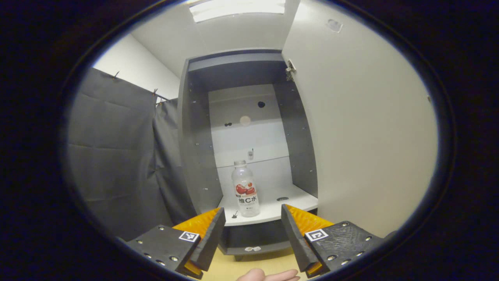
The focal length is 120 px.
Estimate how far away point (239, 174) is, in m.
0.375
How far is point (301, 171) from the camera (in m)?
0.486
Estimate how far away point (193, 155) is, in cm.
36.8
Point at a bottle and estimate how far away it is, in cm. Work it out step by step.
Location: (245, 188)
Opposite edges: (234, 190), (255, 186)
Apparent size = √((255 − 234)² + (190 − 186)²) = 21 px
Real size ≈ 6.6 cm
Depth = focal length × real size ÷ apparent size = 120 × 6.6 ÷ 21 = 37.7 cm
